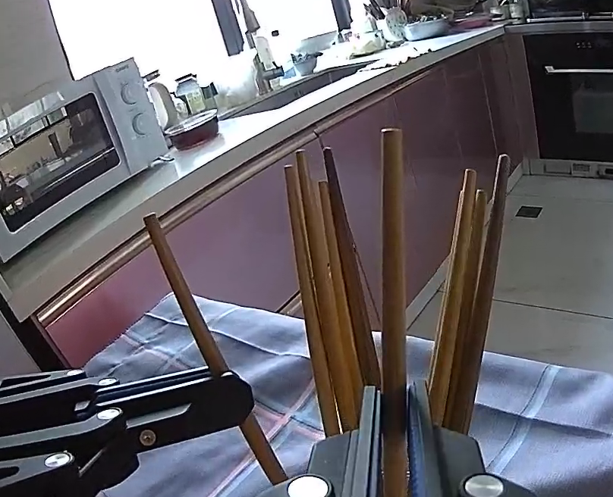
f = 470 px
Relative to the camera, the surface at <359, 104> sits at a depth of 118.1 cm.
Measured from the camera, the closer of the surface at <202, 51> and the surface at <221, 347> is the surface at <221, 347>.
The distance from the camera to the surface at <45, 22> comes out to 107.8 cm.
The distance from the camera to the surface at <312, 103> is 107.1 cm.
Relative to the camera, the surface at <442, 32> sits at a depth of 189.9 cm.
